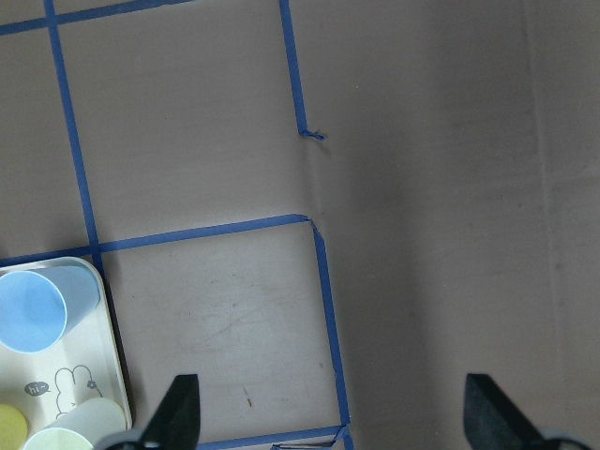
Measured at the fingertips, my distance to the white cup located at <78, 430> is 356 mm.
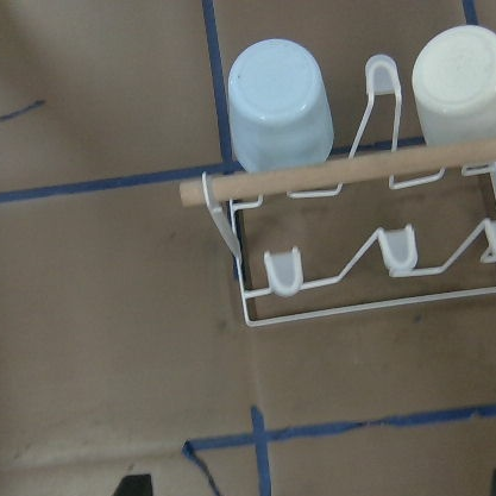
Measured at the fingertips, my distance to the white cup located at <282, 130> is 229 mm.
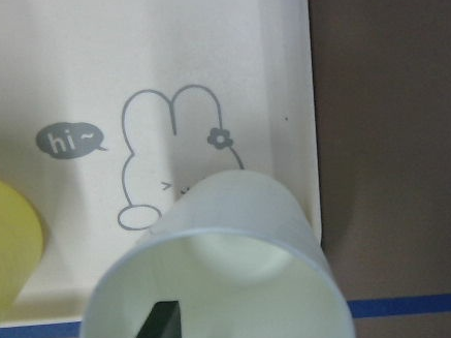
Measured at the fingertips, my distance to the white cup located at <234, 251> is 70 mm.
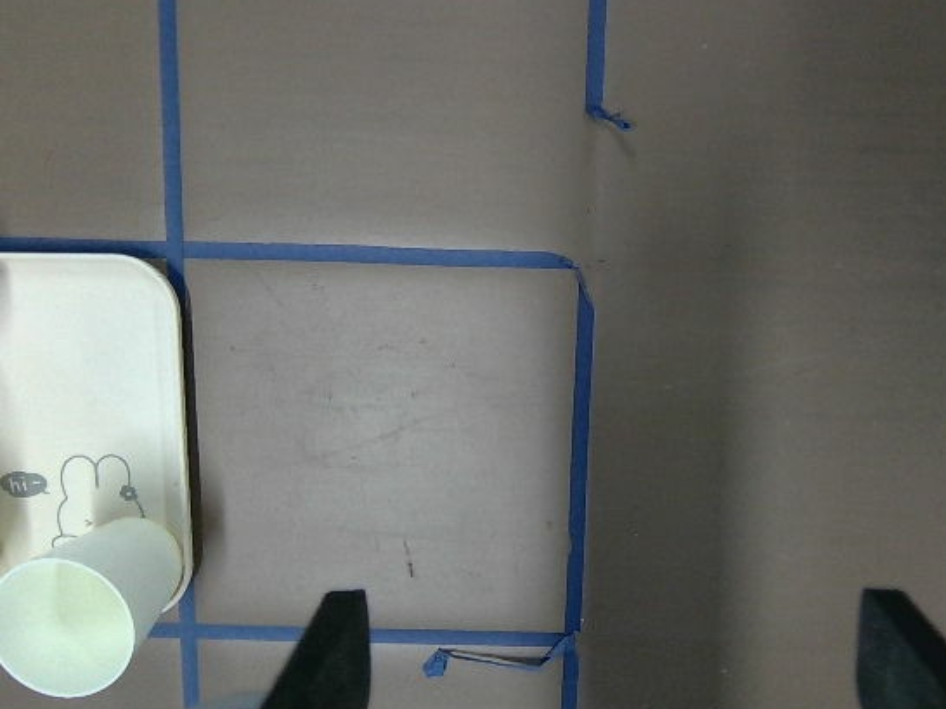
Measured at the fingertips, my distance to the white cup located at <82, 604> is 445 mm.
